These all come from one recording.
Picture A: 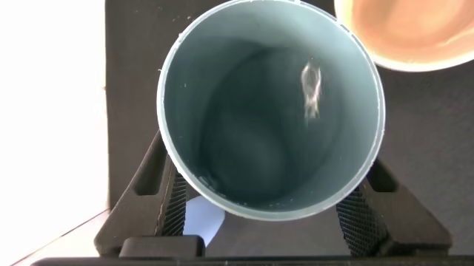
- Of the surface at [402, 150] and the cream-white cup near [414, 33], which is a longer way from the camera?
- The surface at [402, 150]
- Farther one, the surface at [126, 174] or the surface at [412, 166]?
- The surface at [126, 174]
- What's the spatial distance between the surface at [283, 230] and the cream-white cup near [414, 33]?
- Around 26.0 centimetres
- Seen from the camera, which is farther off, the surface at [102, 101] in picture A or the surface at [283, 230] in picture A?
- The surface at [102, 101] in picture A
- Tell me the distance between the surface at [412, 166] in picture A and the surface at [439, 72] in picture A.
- Around 8.2 centimetres
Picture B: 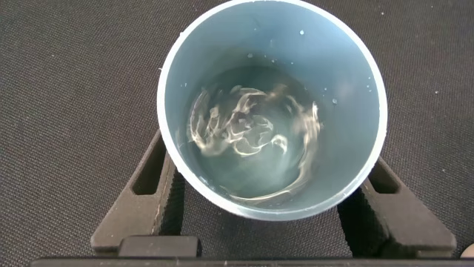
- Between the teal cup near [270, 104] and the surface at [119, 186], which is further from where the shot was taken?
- The surface at [119, 186]
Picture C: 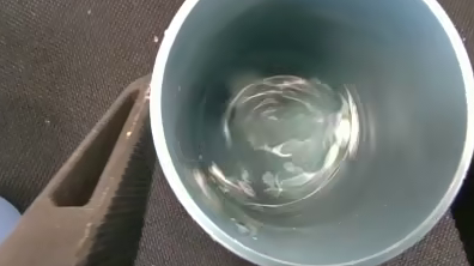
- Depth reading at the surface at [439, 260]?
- Around 17.6 centimetres
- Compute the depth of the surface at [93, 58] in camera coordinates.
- Around 18.2 centimetres
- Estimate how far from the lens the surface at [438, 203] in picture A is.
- Around 20.7 centimetres
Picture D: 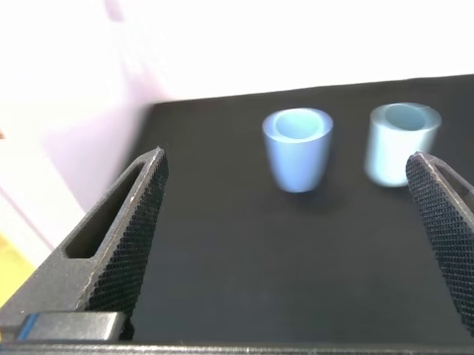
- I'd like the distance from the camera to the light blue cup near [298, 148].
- Around 39.5 centimetres
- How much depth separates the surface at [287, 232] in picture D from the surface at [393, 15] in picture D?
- Around 18.6 centimetres
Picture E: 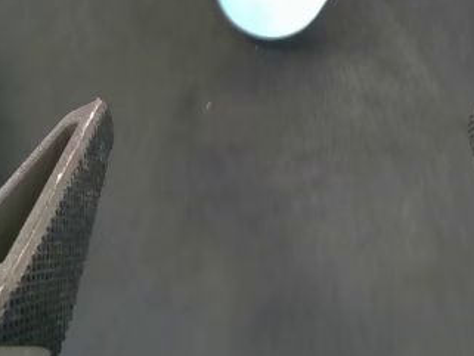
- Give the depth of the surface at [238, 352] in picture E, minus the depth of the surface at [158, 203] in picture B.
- 18.7 centimetres
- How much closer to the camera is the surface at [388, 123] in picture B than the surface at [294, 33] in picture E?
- 10.2 centimetres
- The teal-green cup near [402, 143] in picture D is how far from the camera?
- Around 38.3 centimetres
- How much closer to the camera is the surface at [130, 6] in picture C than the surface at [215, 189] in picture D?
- 31.9 centimetres
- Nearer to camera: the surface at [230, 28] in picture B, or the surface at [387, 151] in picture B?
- The surface at [230, 28] in picture B
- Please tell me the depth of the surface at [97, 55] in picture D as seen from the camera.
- Around 56.5 centimetres
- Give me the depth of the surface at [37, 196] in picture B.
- Around 15.1 centimetres
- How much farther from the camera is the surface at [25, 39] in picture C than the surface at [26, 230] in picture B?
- 3.5 centimetres
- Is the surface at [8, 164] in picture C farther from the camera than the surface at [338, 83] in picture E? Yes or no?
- No
